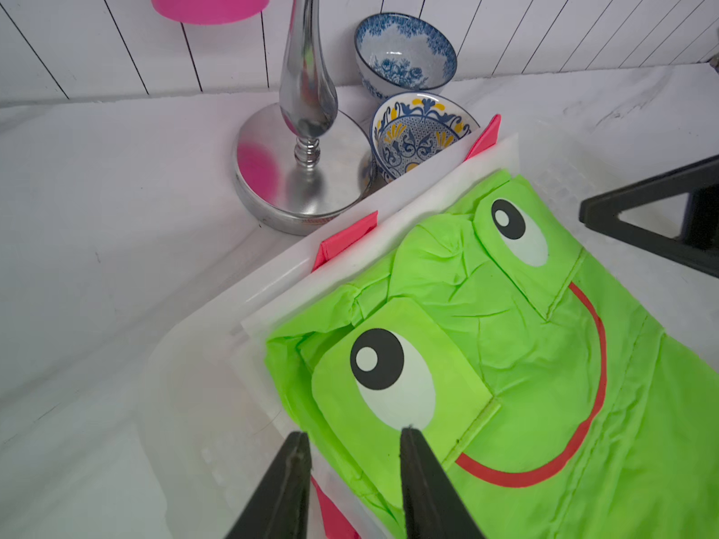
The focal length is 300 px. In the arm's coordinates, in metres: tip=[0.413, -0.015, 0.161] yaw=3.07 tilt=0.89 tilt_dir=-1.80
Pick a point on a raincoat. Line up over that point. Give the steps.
Raincoat: pixel (531, 350)
Where the gripper would land: (321, 430)
Offset right in the image ≈ 0.130 m
Offset up in the image ≈ 0.040 m
Image right, in the arm's axes = (cos(yaw), sin(yaw)) = (cos(3.07), sin(3.07)) = (-0.997, 0.072)
Image up, in the arm's axes = (-sin(yaw), cos(yaw)) = (-0.072, -0.997)
Move = offset right * image right + offset up * image up = 0.130 * (-0.997, 0.072) + 0.040 * (-0.072, -0.997) = (-0.132, -0.031) m
Goal = tip + move = (0.413, -0.015) + (-0.132, -0.031) = (0.281, -0.046) m
Distance to move = sqrt((-0.132)^2 + (-0.031)^2) = 0.136 m
Lined up to begin with (within 0.02 m)? 0.136 >= 0.02, so no
